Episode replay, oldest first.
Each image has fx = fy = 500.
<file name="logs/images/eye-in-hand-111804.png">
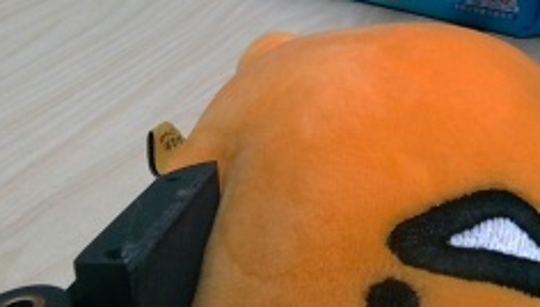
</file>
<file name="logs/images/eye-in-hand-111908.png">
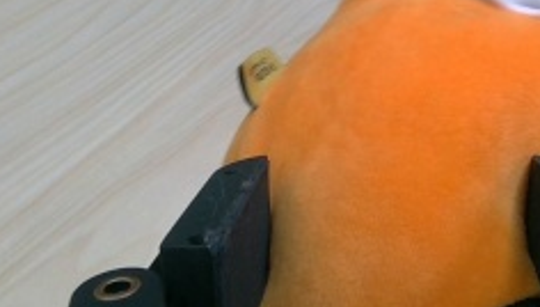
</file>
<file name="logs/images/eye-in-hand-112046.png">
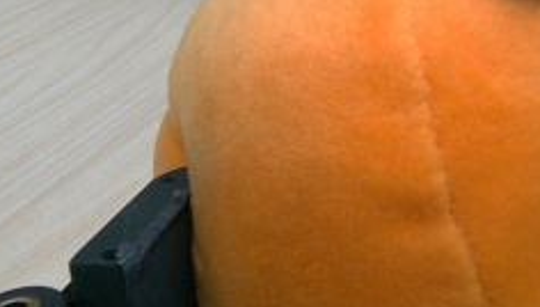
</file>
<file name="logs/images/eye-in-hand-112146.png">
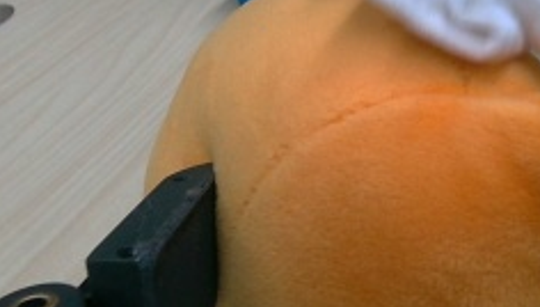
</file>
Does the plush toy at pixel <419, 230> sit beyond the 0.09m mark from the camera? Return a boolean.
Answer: false
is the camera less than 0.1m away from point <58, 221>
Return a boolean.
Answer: false
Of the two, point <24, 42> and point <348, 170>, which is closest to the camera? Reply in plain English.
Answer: Weighing point <24, 42> against point <348, 170> for camera distance, the nearer is point <348, 170>.
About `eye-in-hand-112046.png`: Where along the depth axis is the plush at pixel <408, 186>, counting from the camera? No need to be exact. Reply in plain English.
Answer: The range from the camera to the plush at pixel <408, 186> is 0.06m.
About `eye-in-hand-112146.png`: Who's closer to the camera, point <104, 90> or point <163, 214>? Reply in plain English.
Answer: For point <104, 90> versus point <163, 214>, closer to the camera is point <163, 214>.
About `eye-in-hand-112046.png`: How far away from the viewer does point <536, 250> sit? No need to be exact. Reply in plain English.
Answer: Seen from the camera, point <536, 250> lies at a depth of 0.06m.
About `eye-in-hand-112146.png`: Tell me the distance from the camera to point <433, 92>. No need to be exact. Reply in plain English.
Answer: Measured from the camera, point <433, 92> is 0.06m away.
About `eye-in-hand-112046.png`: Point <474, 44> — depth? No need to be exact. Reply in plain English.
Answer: Point <474, 44> has a depth from the camera of 0.06m.
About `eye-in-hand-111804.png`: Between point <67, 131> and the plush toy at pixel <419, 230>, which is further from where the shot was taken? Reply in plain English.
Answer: Of the plush toy at pixel <419, 230> and point <67, 131>, the one with the larger depth is point <67, 131>.
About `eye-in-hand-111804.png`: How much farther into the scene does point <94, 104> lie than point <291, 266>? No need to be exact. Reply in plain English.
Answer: Point <94, 104> is farther from the camera than point <291, 266> by 0.18m.
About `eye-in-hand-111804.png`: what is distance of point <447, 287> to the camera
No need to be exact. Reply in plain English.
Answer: Point <447, 287> is at a depth of 0.07m.
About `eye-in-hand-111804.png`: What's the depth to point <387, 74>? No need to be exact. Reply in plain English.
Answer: The depth at point <387, 74> is 0.09m.
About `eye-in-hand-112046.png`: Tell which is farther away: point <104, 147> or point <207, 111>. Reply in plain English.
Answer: Of the two, point <104, 147> and point <207, 111>, the farther is point <104, 147>.
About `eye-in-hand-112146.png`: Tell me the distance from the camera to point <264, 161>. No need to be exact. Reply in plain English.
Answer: From the lens, point <264, 161> is about 0.07m away.
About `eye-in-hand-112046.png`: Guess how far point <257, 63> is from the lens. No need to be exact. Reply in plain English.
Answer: Point <257, 63> appears at a camera distance of 0.07m.
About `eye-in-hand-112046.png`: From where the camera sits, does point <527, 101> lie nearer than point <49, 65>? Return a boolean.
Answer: true
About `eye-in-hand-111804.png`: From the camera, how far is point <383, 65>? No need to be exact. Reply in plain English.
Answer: The depth of point <383, 65> is 0.09m.
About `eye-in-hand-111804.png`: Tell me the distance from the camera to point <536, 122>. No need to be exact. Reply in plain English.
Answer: The estimated depth of point <536, 122> from the camera is 0.08m.
